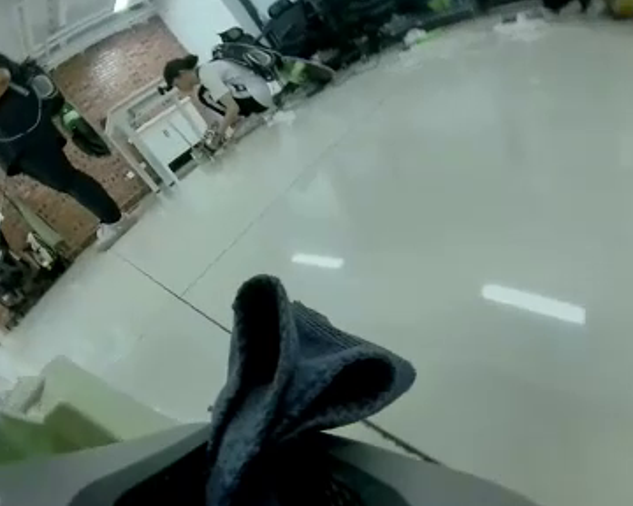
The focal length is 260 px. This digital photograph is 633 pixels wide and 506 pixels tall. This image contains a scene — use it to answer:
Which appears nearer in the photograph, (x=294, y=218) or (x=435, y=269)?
(x=435, y=269)

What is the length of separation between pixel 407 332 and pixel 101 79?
4990 millimetres

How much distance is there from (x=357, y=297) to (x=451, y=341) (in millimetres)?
73

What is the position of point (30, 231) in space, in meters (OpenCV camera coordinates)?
(-3.362, -0.432, 2.084)

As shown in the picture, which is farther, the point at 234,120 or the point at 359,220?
the point at 234,120

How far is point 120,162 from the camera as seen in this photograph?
3.28 metres

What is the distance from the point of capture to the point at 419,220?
0.767 feet

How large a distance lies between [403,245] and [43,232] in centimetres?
391.8

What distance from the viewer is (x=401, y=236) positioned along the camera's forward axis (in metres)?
0.23

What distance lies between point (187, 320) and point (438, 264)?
0.839ft

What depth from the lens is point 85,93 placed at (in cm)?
277.7

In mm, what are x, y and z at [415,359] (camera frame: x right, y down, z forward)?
(57, 57, 141)

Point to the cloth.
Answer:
(276, 385)

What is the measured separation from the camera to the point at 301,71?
5.279 ft

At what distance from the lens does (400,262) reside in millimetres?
205

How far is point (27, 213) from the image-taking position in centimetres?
206.9

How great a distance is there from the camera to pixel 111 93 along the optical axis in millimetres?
3043

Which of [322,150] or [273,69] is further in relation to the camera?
[273,69]
